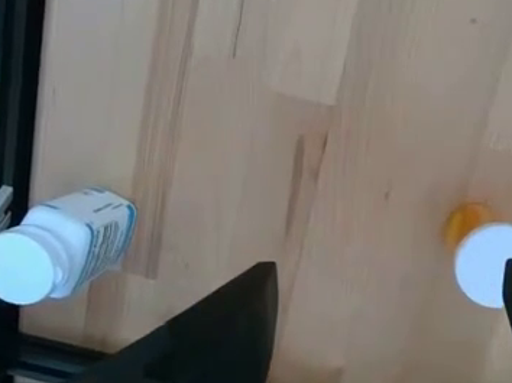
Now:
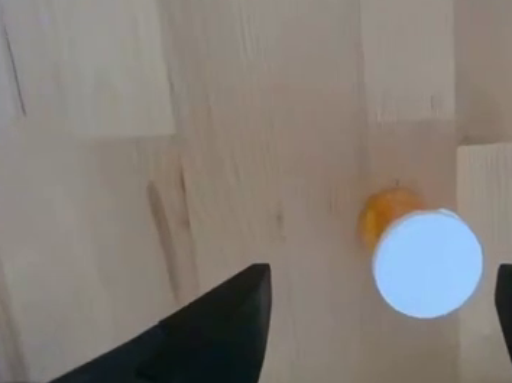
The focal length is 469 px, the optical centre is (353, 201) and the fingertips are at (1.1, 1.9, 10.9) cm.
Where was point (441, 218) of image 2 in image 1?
out of view
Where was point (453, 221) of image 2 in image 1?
out of view
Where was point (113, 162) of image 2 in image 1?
[281, 113]
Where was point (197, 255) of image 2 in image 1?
[314, 204]
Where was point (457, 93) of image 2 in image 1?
out of view
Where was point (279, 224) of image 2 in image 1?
[385, 201]
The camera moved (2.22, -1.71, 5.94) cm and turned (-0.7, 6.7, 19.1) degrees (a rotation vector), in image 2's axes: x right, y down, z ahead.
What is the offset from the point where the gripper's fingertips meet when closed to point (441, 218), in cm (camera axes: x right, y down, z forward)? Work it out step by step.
Match in image 1: out of view, so can't triangulate
Depth ~ 18.1 cm
Right of the camera = (x - centre x) * depth / focal length = (441 - 353) * 18.1 / 469 = 3.4 cm
Down from the camera = (y - centre y) * depth / focal length = (218 - 201) * 18.1 / 469 = 0.7 cm
Offset = (right, down, depth) - fingertips = (3.4, 0.7, 18.1) - (1.1, 1.9, 10.9) = (2.3, -1.2, 7.2) cm
Between the fingers? no
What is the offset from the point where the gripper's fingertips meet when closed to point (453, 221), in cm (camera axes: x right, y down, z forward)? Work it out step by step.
Match in image 1: out of view, so can't triangulate
Depth ~ 18.2 cm
Right of the camera = (x - centre x) * depth / focal length = (453 - 353) * 18.2 / 469 = 3.9 cm
Down from the camera = (y - centre y) * depth / focal length = (221 - 201) * 18.2 / 469 = 0.8 cm
Offset = (right, down, depth) - fingertips = (3.9, 0.8, 18.2) - (1.1, 1.9, 10.9) = (2.8, -1.1, 7.3) cm
Between the fingers? no
